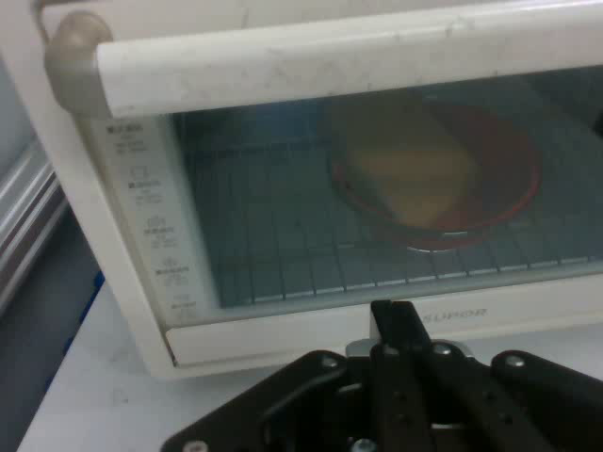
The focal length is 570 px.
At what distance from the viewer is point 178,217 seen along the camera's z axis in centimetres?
30.5

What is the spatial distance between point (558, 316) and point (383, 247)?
0.451ft

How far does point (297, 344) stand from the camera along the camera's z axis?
1.299 ft

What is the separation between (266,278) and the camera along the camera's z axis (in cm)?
37.1

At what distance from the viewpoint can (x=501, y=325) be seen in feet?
1.343

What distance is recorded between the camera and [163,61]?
184 millimetres

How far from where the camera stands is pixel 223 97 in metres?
0.193

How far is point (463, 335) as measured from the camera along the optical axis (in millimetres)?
413

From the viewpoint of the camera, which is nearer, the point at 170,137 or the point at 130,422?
the point at 170,137

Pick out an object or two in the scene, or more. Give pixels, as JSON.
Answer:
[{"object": "oven door", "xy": [378, 207]}, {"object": "red bowl", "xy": [506, 174]}]

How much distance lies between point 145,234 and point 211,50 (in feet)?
0.497

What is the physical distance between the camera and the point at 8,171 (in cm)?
60.4

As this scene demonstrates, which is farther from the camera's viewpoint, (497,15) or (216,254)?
(216,254)

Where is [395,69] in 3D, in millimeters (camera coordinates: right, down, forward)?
(31, -53, 193)

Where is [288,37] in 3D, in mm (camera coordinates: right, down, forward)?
(-4, -61, 186)

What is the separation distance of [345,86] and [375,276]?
208 mm

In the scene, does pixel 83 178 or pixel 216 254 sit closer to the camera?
pixel 83 178

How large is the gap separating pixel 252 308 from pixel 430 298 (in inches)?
4.67
